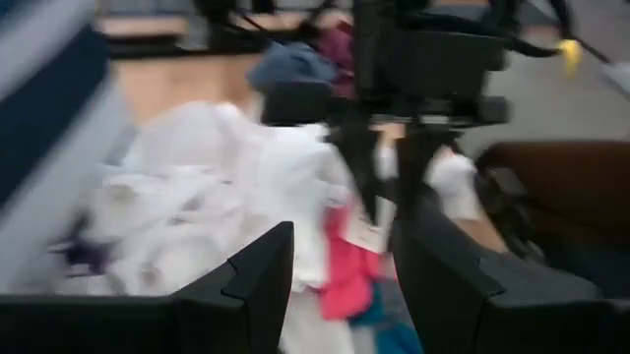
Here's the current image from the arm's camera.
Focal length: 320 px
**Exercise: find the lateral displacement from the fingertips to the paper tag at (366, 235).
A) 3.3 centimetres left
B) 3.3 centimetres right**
B)

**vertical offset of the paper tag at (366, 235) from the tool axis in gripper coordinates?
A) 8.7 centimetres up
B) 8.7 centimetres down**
B)

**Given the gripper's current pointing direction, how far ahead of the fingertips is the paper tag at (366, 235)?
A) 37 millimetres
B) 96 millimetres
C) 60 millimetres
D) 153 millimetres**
D)

